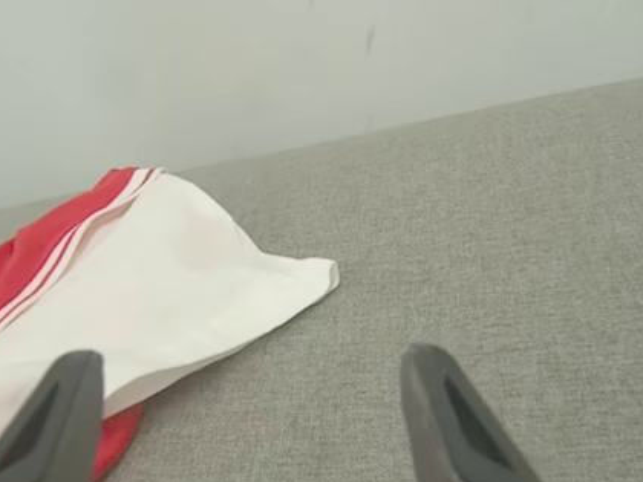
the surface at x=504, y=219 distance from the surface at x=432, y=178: 0.04 meters.
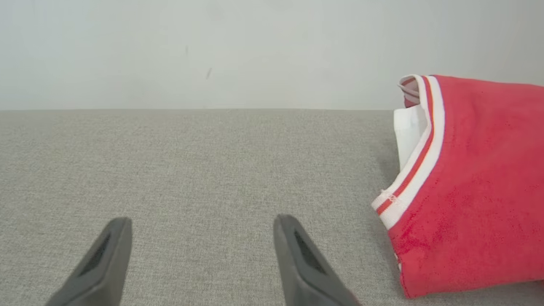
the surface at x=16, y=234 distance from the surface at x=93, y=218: 0.05 meters.
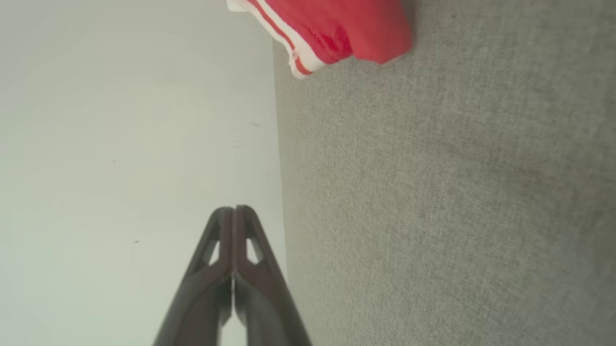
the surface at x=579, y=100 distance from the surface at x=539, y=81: 0.01 meters.
